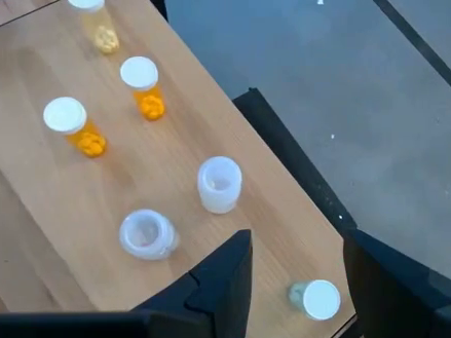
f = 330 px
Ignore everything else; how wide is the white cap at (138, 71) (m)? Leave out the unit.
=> 0.027
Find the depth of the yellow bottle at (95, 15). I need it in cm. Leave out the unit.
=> 26.9
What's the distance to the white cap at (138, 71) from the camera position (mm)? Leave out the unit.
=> 249
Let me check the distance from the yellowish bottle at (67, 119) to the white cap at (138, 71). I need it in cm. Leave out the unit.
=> 6.1
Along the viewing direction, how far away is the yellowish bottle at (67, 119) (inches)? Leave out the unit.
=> 9.1
